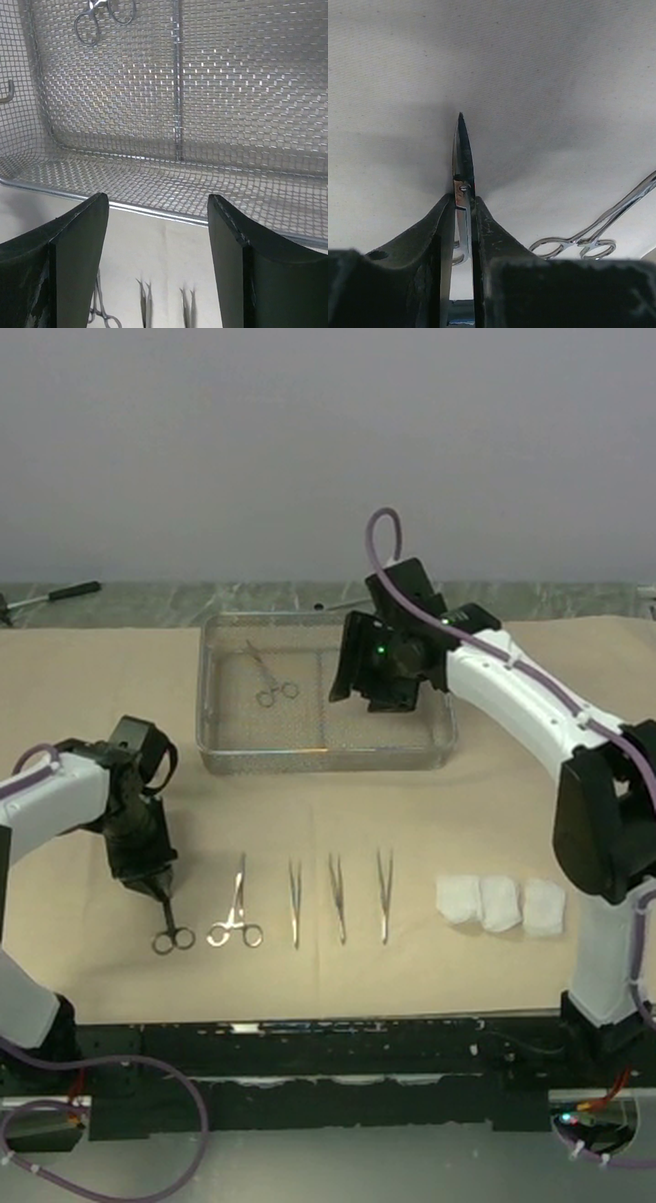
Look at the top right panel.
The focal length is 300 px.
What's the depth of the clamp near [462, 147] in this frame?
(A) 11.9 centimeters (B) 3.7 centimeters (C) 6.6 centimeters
A
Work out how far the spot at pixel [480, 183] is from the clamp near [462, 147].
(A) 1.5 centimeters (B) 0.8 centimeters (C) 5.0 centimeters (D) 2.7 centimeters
D
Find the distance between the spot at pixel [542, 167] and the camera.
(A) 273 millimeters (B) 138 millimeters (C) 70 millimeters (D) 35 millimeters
B
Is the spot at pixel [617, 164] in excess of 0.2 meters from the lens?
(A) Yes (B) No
B
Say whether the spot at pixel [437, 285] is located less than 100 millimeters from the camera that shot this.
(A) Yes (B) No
A
